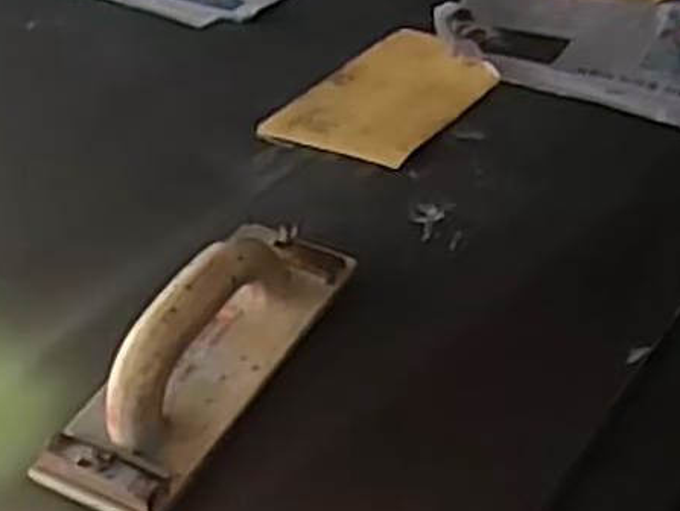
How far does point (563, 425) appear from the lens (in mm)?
656

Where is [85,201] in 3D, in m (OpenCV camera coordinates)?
(-0.189, -0.038, 0.819)

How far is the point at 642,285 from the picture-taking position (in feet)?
2.413

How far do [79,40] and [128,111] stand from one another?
177 mm

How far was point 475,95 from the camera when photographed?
923mm

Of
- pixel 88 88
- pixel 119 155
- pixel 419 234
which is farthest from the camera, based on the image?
pixel 88 88

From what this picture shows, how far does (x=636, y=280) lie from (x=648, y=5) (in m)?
0.469

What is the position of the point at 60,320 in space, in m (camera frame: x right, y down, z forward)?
(-0.186, 0.045, 0.719)

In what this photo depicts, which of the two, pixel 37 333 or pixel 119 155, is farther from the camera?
pixel 119 155

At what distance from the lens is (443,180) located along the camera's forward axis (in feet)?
2.639

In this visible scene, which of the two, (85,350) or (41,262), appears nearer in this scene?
(85,350)

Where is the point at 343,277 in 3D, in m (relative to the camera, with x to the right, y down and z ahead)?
(0.003, 0.015, 0.679)

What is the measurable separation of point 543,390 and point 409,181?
218 mm

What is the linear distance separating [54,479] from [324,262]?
215mm

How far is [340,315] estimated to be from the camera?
0.668 metres

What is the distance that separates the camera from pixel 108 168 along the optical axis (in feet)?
2.805

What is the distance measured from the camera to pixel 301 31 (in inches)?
42.48

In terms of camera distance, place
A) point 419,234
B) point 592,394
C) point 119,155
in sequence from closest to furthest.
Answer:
point 592,394, point 419,234, point 119,155

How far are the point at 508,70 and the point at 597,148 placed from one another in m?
0.149

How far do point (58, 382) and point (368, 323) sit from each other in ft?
0.644

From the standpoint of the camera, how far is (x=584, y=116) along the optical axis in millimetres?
880

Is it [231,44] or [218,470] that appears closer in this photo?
[218,470]

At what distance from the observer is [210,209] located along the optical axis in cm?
80.2
